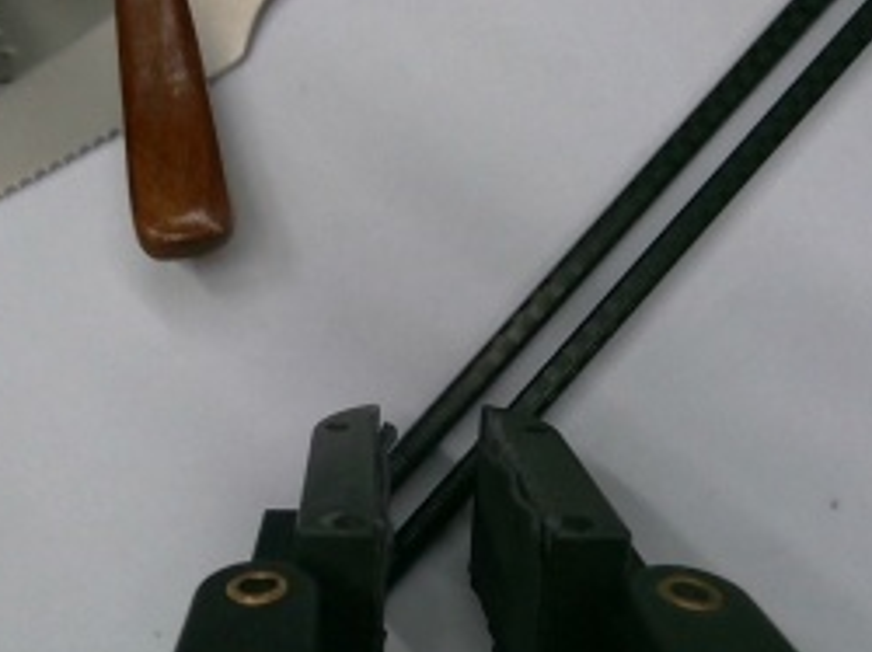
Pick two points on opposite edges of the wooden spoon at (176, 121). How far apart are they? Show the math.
True size ≈ 1.4 cm
Endpoints: (127, 129), (210, 117)
Size in the image = √((210 − 127)² + (129 − 117)²) = 84 px
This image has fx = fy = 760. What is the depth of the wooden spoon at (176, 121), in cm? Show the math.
Distance from the camera = focal length × true size / size in the image = 760 × 1.4 / 84 = 12.7 cm
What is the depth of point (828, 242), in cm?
12.3
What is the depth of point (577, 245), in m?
0.125
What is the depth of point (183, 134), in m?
0.123
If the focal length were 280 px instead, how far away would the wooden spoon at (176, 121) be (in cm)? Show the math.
Distance from the camera = focal length × true size / size in the image = 280 × 1.4 / 84 = 4.7 cm
